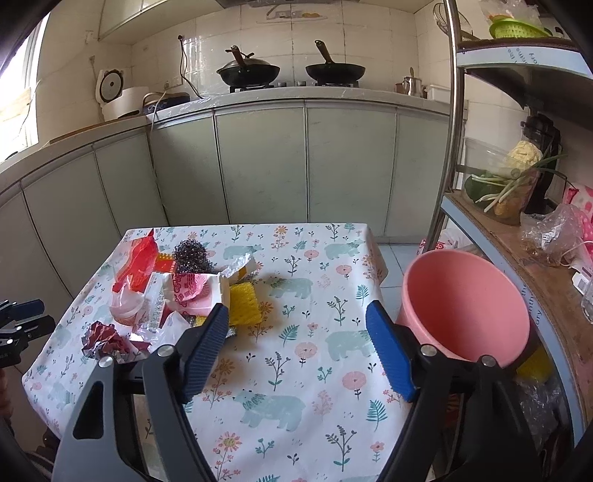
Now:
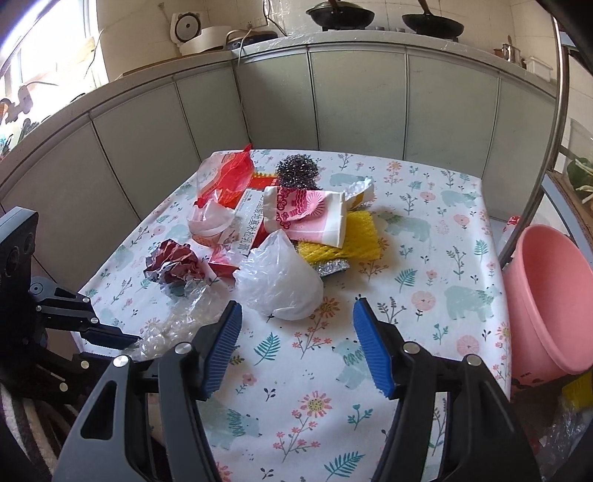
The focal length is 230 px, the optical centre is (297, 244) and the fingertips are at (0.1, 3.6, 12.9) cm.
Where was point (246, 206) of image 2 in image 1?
[153, 289]
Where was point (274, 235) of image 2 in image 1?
[170, 317]
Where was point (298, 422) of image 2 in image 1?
[219, 456]
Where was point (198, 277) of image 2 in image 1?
[123, 352]
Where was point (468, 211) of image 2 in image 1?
[351, 259]
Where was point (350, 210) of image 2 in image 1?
[235, 283]
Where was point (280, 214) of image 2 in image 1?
[177, 296]
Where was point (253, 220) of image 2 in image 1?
[159, 301]
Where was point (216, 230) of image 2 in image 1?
[131, 312]
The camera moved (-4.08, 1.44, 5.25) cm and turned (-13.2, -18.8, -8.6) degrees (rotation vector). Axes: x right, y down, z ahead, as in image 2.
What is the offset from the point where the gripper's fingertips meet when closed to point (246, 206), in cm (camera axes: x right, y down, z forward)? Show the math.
Match in image 1: (153, 289)
Lens distortion: too large to triangulate
Depth by eye ≈ 25.2 cm
Right of the camera ≈ -5.7 cm
Down from the camera ≈ -4.3 cm
Offset = (right, down, depth) - fingertips = (-5.7, -4.3, 25.2) - (0.1, 3.6, 12.9) = (-5.8, -7.9, 12.3) cm
Would the fingertips close on that exact spot? no
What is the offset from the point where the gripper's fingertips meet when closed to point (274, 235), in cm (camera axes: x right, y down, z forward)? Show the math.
Match in image 1: (170, 317)
Lens distortion: too large to triangulate
Depth by eye ≈ 18.0 cm
Right of the camera = (x - centre x) * depth / focal length = (274 - 297) * 18.0 / 230 = -1.8 cm
Down from the camera = (y - centre y) * depth / focal length = (235 - 244) * 18.0 / 230 = -0.7 cm
Offset = (right, down, depth) - fingertips = (-1.8, -0.7, 18.0) - (0.1, 3.6, 12.9) = (-1.9, -4.3, 5.1) cm
Would the fingertips close on that exact spot? no
